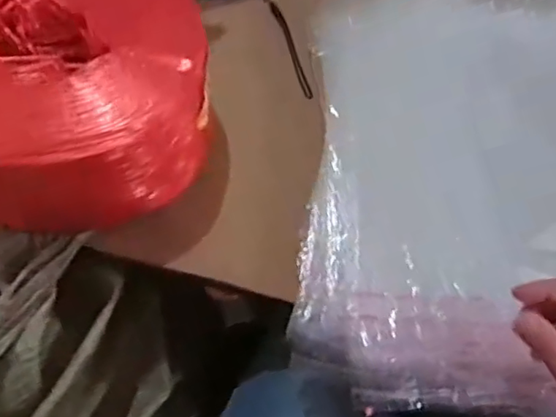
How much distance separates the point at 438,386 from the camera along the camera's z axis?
48.0 centimetres

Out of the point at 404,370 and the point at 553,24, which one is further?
the point at 553,24

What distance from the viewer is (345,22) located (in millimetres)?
642

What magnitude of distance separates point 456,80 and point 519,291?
0.299 m

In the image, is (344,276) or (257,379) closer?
(344,276)

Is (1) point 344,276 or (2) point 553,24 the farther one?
(2) point 553,24

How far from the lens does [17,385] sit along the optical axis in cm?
49.4

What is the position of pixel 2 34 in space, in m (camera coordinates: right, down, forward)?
(-0.246, -0.155, 0.519)

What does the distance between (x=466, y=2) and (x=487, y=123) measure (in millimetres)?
163

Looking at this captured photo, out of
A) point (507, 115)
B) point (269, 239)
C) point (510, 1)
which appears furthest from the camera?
point (510, 1)

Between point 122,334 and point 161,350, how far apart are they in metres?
0.045

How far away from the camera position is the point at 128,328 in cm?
61.3

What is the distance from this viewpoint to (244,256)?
0.548 metres

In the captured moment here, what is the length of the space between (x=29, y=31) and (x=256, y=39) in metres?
0.258

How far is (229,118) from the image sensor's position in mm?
637

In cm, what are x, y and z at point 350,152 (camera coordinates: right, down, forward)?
(7.1, -5.5, 56.3)

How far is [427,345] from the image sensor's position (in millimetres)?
474

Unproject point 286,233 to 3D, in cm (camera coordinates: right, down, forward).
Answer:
(0.9, 2.5, 56.9)

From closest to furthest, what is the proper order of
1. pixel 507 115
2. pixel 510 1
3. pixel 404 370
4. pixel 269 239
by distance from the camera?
pixel 404 370 < pixel 269 239 < pixel 507 115 < pixel 510 1

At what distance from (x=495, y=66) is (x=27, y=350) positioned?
22.21 inches

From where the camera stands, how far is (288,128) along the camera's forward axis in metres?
0.634

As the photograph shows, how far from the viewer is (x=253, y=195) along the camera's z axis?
0.593 meters

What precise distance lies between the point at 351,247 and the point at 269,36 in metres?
0.309
